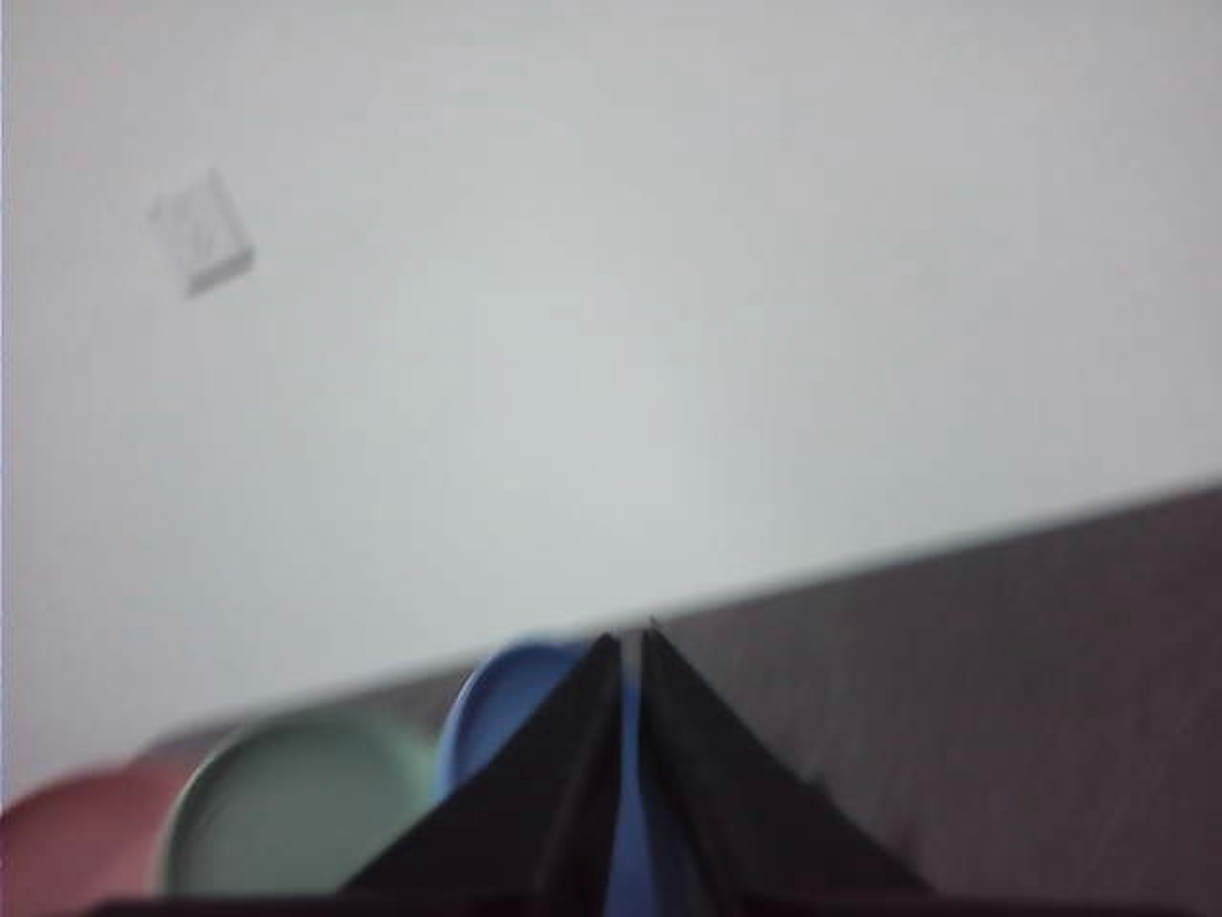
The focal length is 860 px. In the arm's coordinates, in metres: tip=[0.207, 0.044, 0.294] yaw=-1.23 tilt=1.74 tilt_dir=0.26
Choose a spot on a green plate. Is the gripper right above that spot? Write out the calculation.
Green plate: at (289, 805)
Where the gripper would land: below the image
Gap right in the image ~ -0.234 m
Gap up in the image ~ 0.286 m
Image right, in the arm's axes = (cos(yaw), sin(yaw)) = (cos(-1.23), sin(-1.23)) = (0.334, -0.942)
Image up, in the arm's axes = (-sin(yaw), cos(yaw)) = (0.942, 0.334)
Move = gap right * image right + gap up * image up = -0.234 * (0.334, -0.942) + 0.286 * (0.942, 0.334) = (0.191, 0.316) m
New position = tip + move = (0.207, 0.044) + (0.191, 0.316) = (0.398, 0.360) m
Length of the move = sqrt(0.191**2 + 0.316**2) = 0.369 m
Lined up (within 0.02 m)? 0.369 >= 0.02, so no
